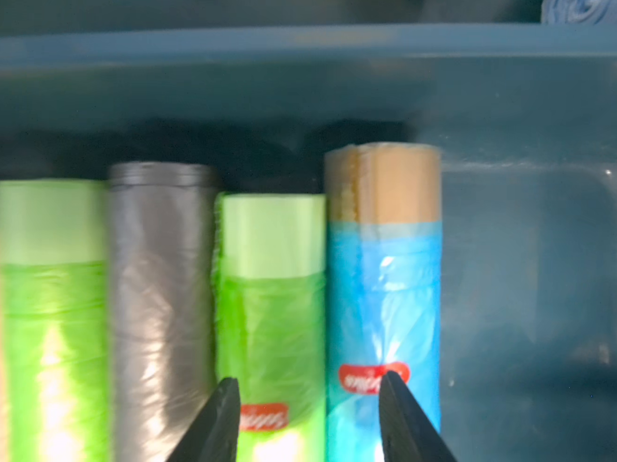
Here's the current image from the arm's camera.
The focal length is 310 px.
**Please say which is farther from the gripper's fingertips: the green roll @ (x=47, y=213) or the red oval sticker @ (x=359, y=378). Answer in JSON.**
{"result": "green roll"}

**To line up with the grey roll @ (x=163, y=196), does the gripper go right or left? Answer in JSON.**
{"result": "left"}

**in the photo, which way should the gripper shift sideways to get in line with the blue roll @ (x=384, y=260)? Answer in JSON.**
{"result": "right"}

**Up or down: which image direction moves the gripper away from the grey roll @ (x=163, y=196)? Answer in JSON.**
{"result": "down"}

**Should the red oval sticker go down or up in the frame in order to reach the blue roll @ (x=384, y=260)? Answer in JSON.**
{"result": "up"}

